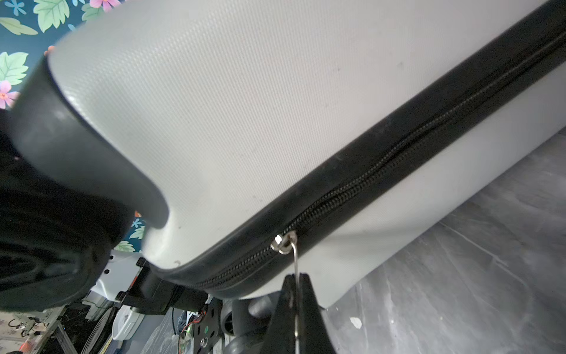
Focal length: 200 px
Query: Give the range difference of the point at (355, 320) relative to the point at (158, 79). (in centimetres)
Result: Around 15.2cm
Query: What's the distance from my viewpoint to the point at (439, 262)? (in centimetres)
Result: Around 18.9cm
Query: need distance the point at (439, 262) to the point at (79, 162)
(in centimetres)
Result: Around 25.8cm
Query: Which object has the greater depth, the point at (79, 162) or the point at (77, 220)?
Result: The point at (77, 220)
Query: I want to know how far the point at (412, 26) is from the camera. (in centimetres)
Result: Around 7.2cm
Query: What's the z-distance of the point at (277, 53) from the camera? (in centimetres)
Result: Around 6.4cm
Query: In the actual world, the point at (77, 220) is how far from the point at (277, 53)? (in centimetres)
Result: Around 11.5cm
